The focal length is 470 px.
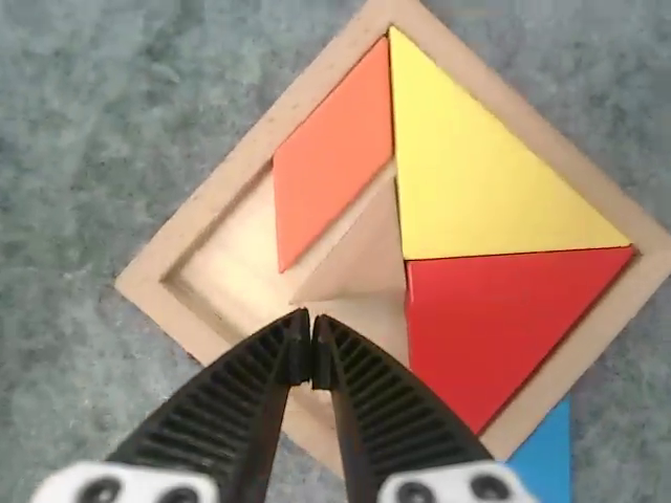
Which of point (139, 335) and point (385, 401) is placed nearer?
point (385, 401)

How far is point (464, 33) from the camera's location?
0.155 m

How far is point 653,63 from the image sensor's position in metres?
0.157

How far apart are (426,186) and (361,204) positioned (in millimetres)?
21

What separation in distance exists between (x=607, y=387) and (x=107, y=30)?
19.9 centimetres

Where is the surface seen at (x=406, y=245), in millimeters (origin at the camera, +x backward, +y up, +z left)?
(-143, 2, -19)

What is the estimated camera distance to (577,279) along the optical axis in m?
0.144

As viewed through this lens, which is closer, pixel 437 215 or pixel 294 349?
pixel 294 349

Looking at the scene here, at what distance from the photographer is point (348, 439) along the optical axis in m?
0.089

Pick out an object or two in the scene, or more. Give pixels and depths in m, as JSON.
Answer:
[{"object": "yellow triangle", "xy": [473, 178], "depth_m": 0.143}, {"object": "red triangle", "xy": [493, 326], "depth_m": 0.143}, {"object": "tray", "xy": [246, 168], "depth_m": 0.145}]

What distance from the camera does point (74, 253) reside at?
0.150 meters

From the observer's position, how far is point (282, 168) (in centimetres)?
14.4

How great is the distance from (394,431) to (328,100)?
98 mm

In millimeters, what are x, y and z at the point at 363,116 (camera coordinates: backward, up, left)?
(-144, 41, -6)

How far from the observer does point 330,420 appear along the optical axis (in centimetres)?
14.4

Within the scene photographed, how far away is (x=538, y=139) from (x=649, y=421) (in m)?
0.100

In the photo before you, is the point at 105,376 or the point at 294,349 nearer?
the point at 294,349

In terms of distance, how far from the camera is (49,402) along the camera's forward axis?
149 mm
